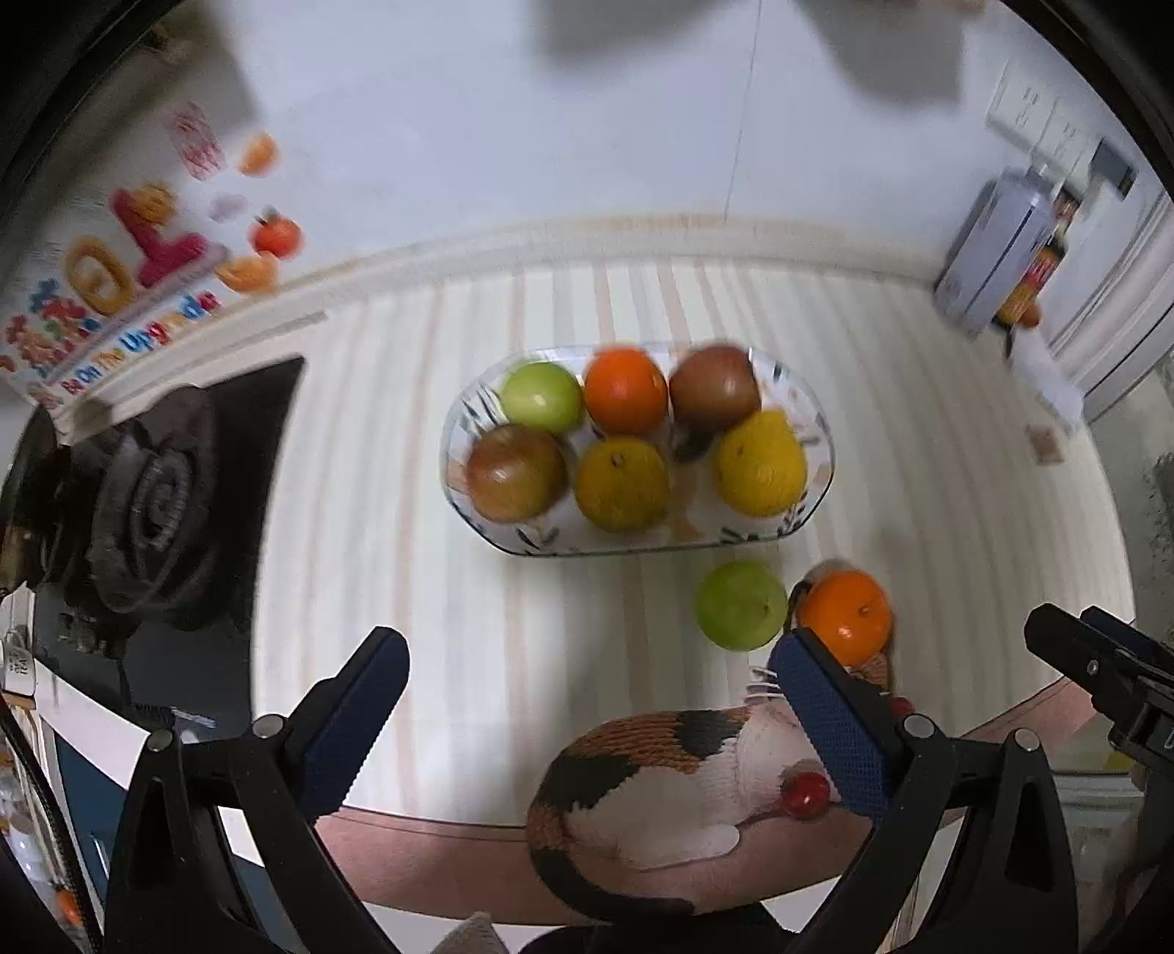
Ignore everything else; how wide is the brown fruit at pixel [515, 472], in inches? Round it. Leave out the unit. 2
Quick check: how far is the brown fruit at pixel [515, 472] from the green apple at pixel [739, 604], in inches? Round it. Leave out the unit. 6
